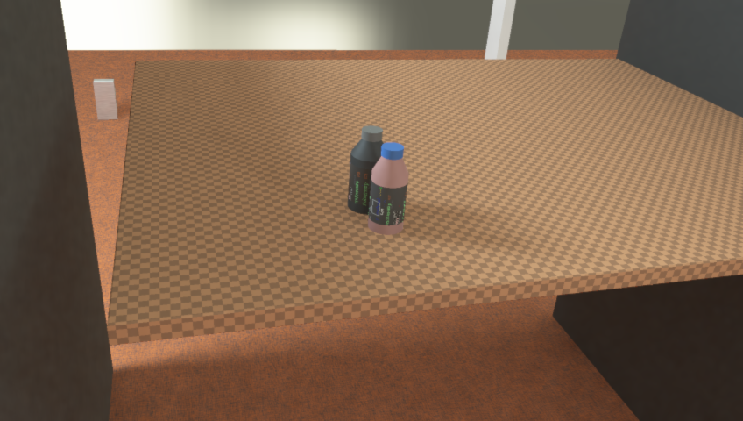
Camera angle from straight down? 62°
